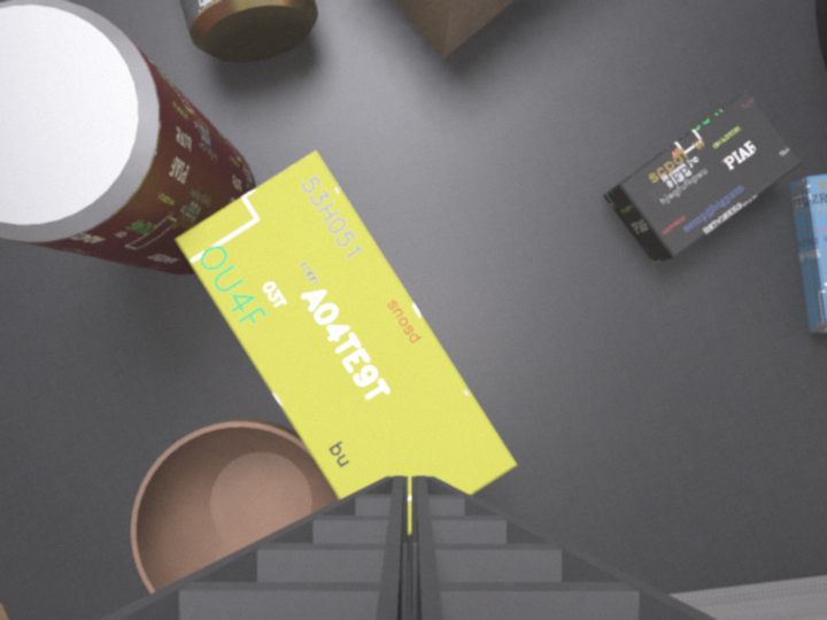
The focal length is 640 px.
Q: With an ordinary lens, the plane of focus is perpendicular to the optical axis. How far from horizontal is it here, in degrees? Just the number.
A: 1
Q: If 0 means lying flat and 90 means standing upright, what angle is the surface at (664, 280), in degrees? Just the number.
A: 0
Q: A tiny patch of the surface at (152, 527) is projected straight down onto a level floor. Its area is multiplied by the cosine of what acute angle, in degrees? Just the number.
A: 80
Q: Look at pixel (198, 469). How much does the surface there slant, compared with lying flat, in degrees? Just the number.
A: 50
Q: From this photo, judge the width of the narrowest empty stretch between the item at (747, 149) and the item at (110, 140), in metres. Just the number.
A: 0.155
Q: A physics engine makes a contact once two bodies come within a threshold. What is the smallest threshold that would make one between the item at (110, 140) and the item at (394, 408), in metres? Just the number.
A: 0.007
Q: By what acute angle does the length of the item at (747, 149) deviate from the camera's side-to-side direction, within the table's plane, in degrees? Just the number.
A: 36
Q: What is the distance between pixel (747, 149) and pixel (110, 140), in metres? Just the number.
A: 0.242
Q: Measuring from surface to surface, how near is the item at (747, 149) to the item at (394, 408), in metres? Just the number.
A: 0.101
